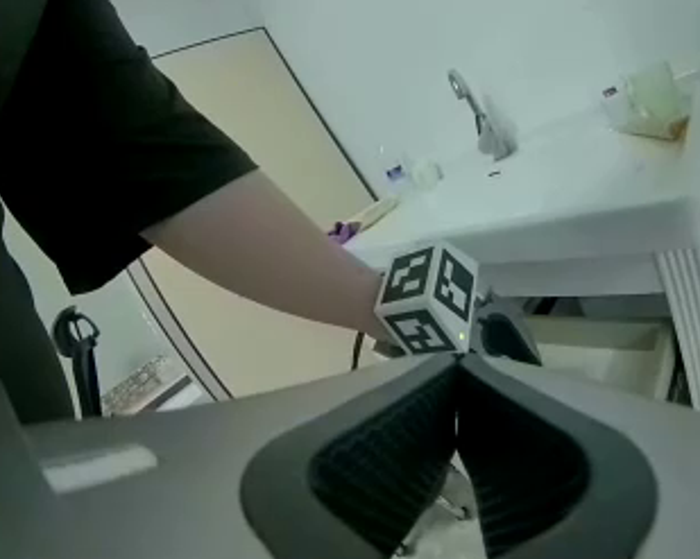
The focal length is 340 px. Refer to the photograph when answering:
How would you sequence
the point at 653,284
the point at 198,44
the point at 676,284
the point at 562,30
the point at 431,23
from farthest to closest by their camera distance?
the point at 198,44
the point at 431,23
the point at 562,30
the point at 653,284
the point at 676,284

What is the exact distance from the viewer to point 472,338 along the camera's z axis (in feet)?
1.07

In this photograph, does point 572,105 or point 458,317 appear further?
point 572,105

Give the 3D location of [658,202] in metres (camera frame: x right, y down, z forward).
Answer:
(0.244, -0.050, 0.197)

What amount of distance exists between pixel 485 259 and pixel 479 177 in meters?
0.50

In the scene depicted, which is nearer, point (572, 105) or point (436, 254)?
point (436, 254)

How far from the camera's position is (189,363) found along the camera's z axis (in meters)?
1.31

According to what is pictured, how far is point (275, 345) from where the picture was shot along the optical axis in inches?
54.48

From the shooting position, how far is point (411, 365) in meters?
0.11

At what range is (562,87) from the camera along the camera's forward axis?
578mm

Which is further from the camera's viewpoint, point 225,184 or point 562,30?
point 562,30

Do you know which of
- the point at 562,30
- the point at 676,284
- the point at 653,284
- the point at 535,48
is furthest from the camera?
the point at 535,48

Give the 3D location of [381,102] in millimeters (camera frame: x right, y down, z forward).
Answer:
(84, -613, 1105)

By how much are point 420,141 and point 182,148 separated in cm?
93.3

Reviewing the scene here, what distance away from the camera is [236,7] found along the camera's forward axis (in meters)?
1.52

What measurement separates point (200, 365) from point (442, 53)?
1328mm

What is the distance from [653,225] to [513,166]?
22.30 inches

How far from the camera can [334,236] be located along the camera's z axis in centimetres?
103.1

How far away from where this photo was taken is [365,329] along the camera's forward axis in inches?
13.89

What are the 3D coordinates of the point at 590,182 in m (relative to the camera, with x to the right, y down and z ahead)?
(0.347, -0.131, 0.402)

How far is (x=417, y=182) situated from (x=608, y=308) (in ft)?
2.52

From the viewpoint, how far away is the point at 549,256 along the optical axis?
0.33m

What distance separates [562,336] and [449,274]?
338 mm
